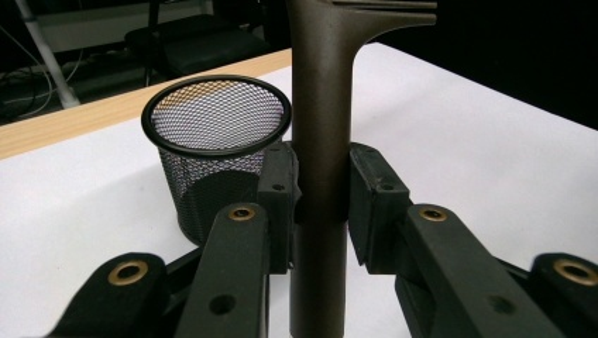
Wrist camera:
### Checking: how far is the brown comb at (320, 120) from the surface at (413, 66) (inches)?
18.6 in

### Estimate the distance from the camera to the brown comb at (320, 120). Use inches.
3.3 in

### camera to the surface at (309, 142) longer than camera to the surface at (40, 195)?
No

### So how far away from us is the surface at (237, 35) in this picture (inches)?
43.3 in

### whats closer to the camera the surface at (413, 66) or the surface at (545, 248)
The surface at (545, 248)

### Which one is more in the foreground, the surface at (27, 128) or the surface at (309, 238)?
The surface at (309, 238)

### How much distance lies between the surface at (27, 128) and the surface at (40, 195), point to point (inches)?
5.8 in

